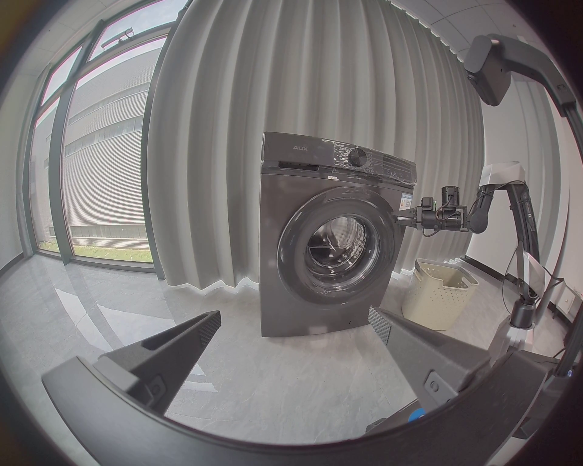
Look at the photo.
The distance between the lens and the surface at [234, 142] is 0.72 m.
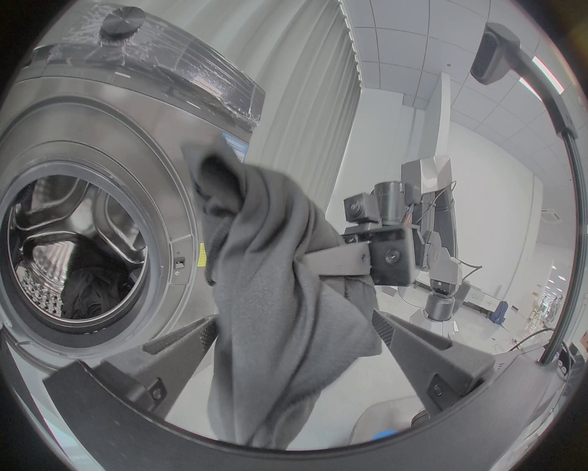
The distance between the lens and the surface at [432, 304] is 0.33 m.
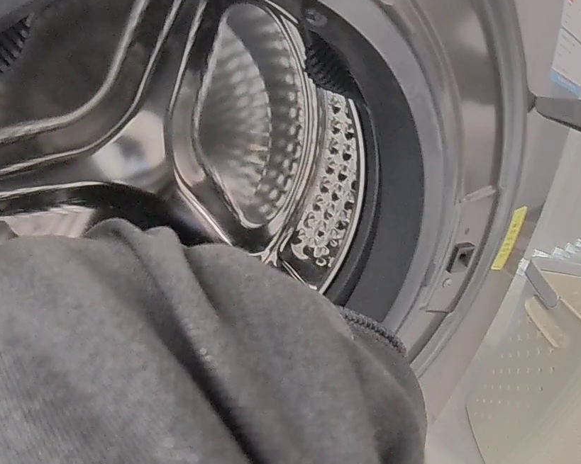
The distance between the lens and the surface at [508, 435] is 0.54 m.
